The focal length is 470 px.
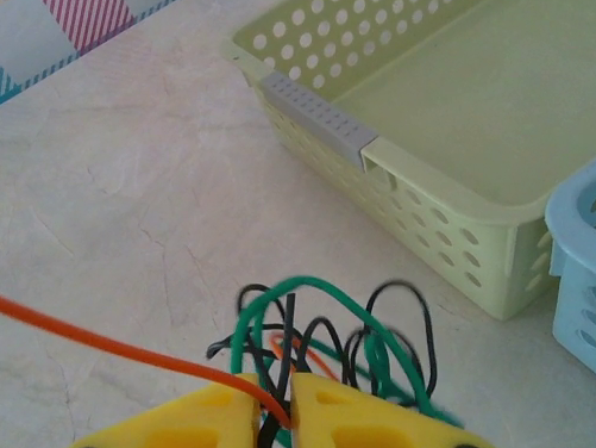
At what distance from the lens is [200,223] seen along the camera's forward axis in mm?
299

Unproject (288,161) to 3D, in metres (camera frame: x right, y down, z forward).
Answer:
(-0.007, -0.042, 0.313)

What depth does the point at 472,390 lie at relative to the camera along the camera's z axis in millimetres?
193

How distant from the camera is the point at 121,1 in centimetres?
58.4

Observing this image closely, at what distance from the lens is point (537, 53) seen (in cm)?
30.9

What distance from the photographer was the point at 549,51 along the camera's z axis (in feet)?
1.008

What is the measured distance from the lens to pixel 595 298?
15.0cm

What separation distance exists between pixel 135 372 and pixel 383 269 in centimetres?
14.0

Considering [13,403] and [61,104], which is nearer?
[13,403]

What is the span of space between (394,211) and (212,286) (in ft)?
0.360

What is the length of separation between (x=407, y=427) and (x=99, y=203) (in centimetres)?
32.2

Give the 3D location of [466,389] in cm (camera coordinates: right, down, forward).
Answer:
(6.8, 6.7, 19.4)

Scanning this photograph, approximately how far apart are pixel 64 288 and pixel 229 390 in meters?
0.254

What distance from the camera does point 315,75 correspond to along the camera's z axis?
1.038ft

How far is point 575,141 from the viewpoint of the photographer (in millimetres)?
256

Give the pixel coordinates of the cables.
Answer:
(303, 282)

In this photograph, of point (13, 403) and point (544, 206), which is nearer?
point (544, 206)

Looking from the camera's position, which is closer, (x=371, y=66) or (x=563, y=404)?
(x=563, y=404)
